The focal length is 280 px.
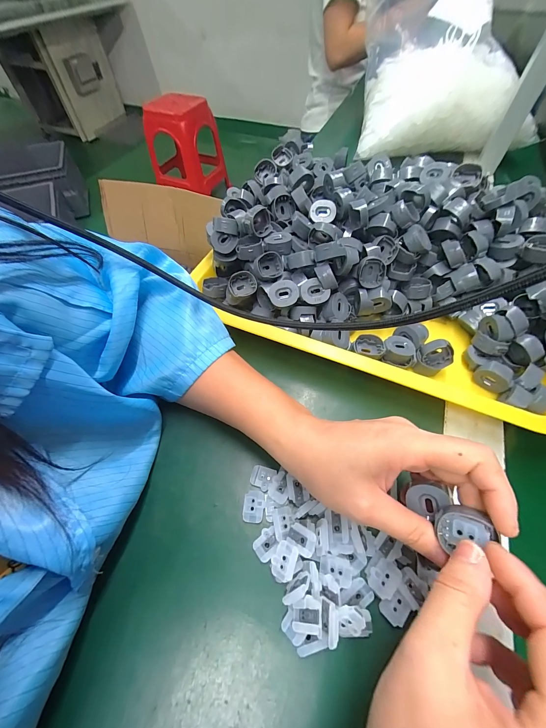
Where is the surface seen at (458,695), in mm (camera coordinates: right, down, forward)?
(69, 123, 103)

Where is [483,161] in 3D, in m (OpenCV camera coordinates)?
(0.365, -0.350, 0.481)

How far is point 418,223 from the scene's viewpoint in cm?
27.8

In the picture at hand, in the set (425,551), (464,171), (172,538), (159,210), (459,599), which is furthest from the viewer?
(159,210)

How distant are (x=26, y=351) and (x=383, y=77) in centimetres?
66.8

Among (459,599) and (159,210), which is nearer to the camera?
(459,599)

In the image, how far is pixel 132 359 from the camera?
234 mm

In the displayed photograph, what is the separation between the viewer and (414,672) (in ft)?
0.362

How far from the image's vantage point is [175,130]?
1671mm

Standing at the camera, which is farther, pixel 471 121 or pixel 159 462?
pixel 471 121

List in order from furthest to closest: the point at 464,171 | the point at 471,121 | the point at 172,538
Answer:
1. the point at 471,121
2. the point at 464,171
3. the point at 172,538

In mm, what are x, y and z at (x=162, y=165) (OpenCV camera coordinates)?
(-848, -1521, 2126)

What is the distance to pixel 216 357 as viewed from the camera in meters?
0.227

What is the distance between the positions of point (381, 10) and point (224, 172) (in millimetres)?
1725

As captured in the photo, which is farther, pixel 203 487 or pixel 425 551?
pixel 203 487

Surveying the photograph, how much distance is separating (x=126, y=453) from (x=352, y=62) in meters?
1.123

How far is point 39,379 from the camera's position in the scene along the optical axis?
0.147m

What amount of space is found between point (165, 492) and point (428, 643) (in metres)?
0.183

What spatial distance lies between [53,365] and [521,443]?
1.238ft

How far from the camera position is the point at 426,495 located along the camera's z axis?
167 mm

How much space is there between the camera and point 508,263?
278 millimetres

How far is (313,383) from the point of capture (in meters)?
0.296

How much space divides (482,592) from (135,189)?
1246 mm
